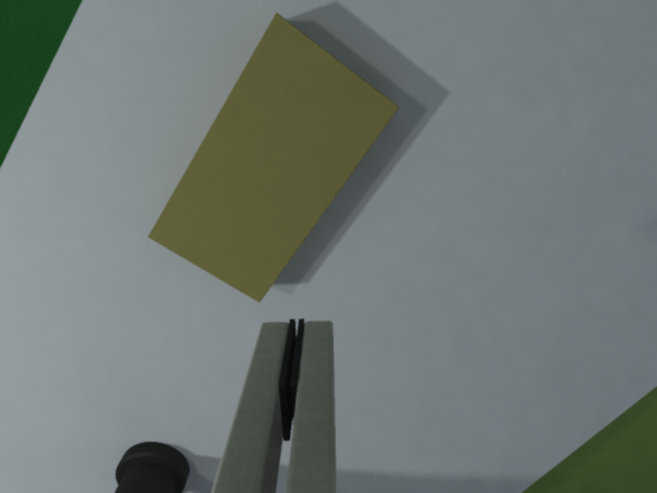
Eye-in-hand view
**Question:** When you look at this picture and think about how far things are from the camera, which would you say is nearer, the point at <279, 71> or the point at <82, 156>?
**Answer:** point at <279, 71>

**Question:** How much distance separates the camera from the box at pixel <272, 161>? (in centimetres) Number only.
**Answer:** 36.5

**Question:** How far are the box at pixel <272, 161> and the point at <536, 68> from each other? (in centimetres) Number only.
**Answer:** 25.8

